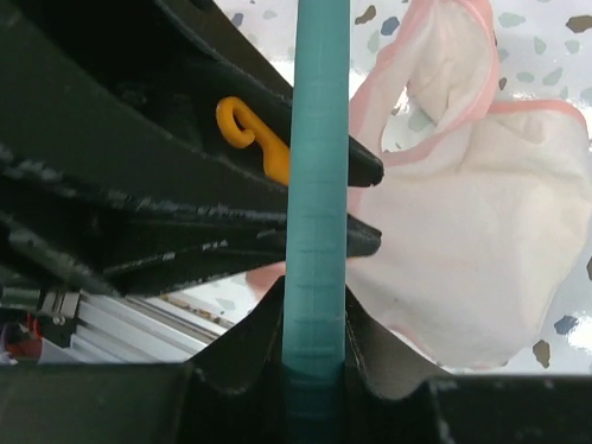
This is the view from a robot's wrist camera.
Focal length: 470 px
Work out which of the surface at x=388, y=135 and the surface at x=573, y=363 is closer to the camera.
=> the surface at x=573, y=363
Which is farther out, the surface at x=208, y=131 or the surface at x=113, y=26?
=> the surface at x=208, y=131
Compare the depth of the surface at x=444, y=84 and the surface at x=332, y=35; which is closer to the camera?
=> the surface at x=332, y=35
